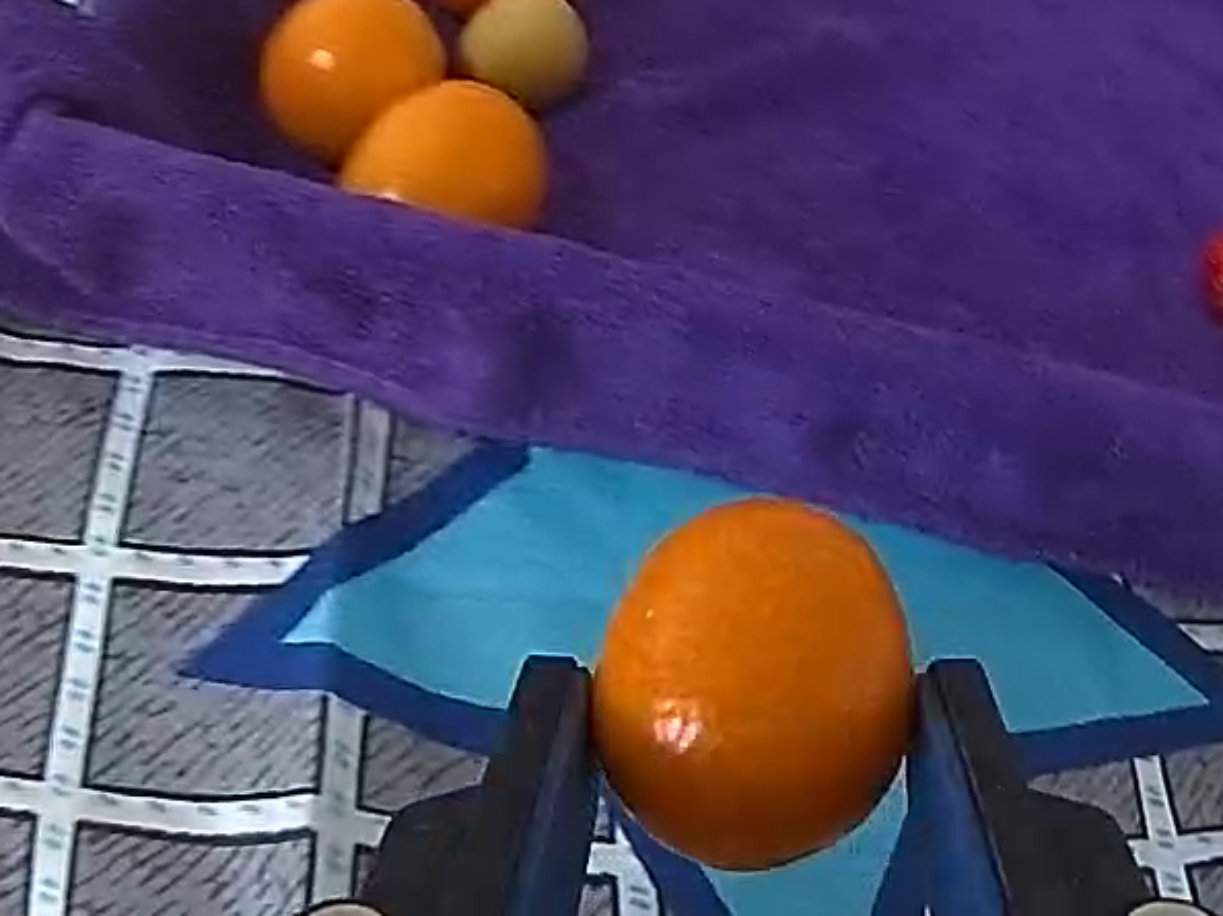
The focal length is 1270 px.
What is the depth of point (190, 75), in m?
0.207
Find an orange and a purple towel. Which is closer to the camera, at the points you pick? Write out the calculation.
Orange: pixel (752, 694), depth ≈ 10.6 cm
Purple towel: pixel (900, 157), depth ≈ 26.6 cm
Comparison: 10.6 < 26.6
Answer: orange
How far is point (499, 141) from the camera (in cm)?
20.6
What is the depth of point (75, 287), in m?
0.190
